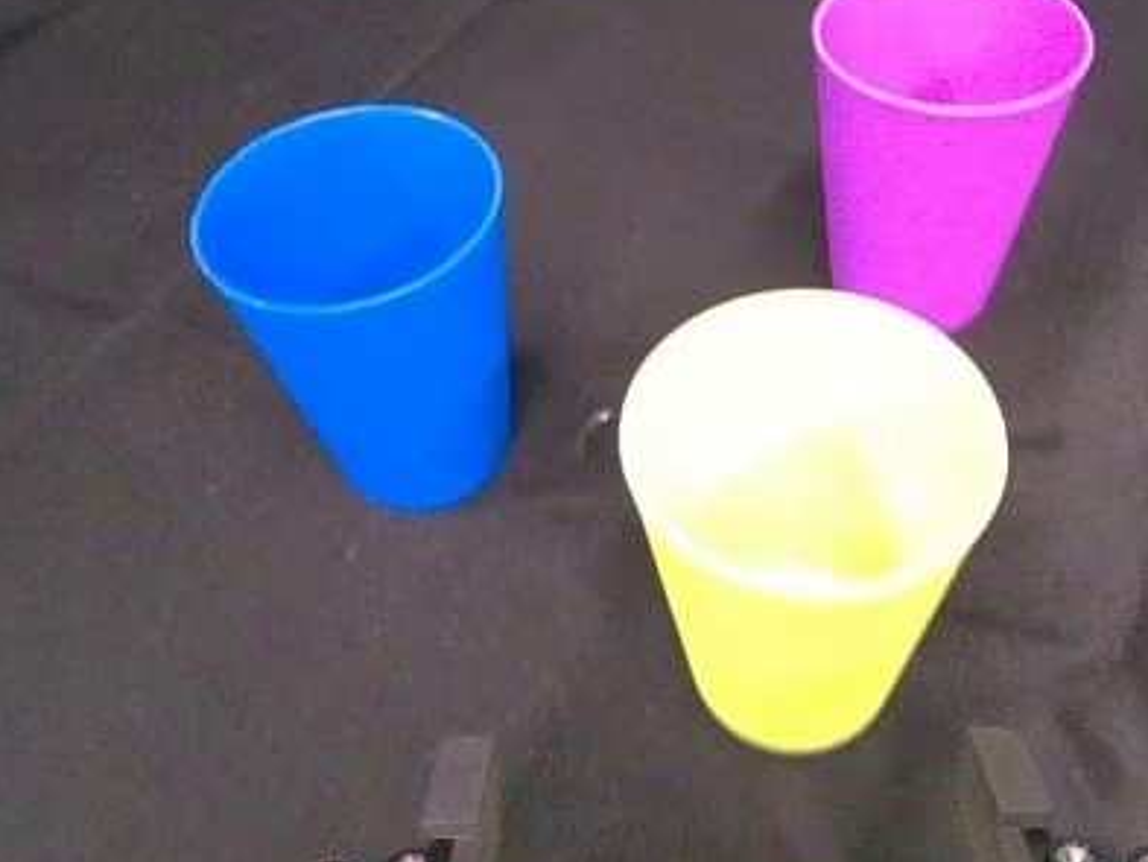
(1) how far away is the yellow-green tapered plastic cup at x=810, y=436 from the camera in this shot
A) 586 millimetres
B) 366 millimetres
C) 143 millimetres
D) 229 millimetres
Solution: D
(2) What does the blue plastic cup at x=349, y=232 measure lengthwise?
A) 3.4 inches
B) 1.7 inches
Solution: A
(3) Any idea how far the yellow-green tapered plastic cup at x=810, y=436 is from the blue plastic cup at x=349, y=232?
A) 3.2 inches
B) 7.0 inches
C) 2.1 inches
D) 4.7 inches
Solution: D
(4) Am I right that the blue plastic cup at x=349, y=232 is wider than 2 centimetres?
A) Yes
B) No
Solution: A
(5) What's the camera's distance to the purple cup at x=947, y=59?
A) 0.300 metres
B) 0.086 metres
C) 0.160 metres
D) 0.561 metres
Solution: A
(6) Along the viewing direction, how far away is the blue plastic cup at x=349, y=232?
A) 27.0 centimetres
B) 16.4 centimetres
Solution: A
